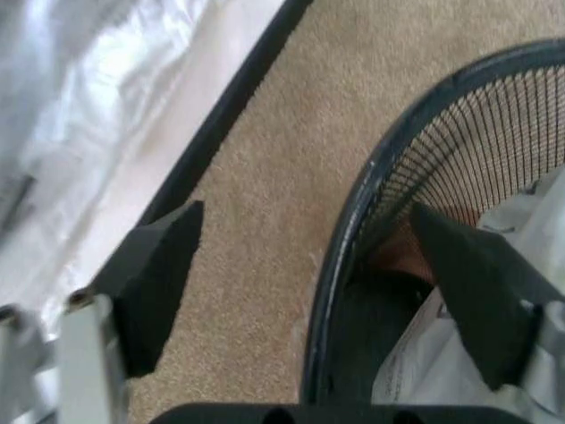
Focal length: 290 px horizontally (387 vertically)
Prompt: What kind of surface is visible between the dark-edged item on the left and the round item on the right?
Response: Beige or tan carpet

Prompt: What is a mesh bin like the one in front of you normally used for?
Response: It is normally used for holding trash or waste paper.

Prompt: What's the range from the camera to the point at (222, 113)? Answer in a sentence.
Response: The point at (222, 113) has a depth from the camera of 14.8 in.

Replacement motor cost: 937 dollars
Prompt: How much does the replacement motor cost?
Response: The replacement motor costs 937 dollars.

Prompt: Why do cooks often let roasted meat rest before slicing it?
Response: Resting helps the meat hold on to its juices when it is cut.

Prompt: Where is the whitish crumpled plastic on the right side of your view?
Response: It is inside the black mesh container.

